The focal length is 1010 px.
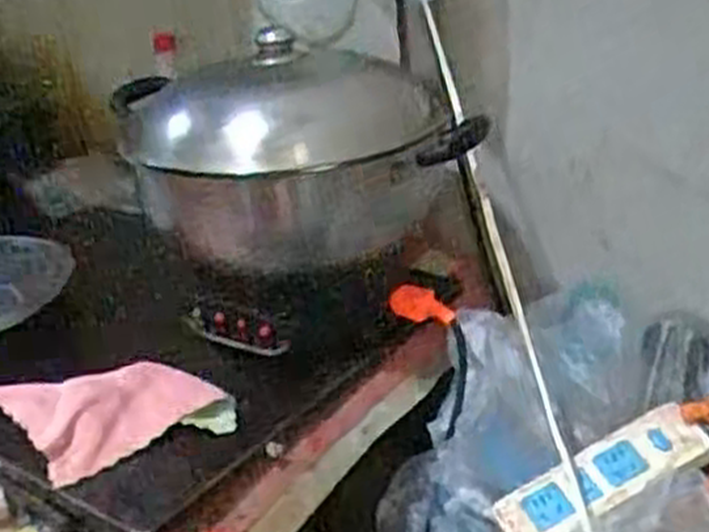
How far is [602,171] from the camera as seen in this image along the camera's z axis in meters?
1.105

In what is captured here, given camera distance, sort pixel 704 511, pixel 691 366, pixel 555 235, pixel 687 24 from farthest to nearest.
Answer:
1. pixel 555 235
2. pixel 687 24
3. pixel 691 366
4. pixel 704 511

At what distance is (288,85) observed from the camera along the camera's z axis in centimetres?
94.4

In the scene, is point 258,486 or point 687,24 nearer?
point 258,486

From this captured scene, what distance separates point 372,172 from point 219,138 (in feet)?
0.462

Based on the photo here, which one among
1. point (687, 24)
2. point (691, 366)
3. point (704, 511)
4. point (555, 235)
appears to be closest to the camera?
point (704, 511)

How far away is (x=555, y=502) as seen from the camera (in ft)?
2.614

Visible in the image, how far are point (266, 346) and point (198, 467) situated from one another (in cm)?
16.3

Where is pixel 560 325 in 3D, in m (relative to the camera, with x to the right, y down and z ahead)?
(0.192, 0.056, 0.958)

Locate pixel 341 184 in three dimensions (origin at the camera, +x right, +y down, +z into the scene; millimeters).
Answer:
(-12, -73, 906)

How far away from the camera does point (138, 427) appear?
88.0cm

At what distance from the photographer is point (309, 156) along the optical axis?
904 millimetres

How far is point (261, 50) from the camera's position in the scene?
38.74 inches

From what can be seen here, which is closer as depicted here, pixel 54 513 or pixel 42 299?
pixel 54 513

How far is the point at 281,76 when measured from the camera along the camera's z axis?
964 mm

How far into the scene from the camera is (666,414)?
0.825m

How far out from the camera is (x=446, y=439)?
988 millimetres

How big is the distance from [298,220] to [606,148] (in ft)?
1.206

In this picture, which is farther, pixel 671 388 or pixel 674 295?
pixel 674 295

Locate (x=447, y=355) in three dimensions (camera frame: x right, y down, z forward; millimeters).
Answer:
(92, 89, 1010)

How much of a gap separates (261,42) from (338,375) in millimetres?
334

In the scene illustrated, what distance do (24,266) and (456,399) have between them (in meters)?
0.503

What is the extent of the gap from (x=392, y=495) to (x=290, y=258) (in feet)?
0.898
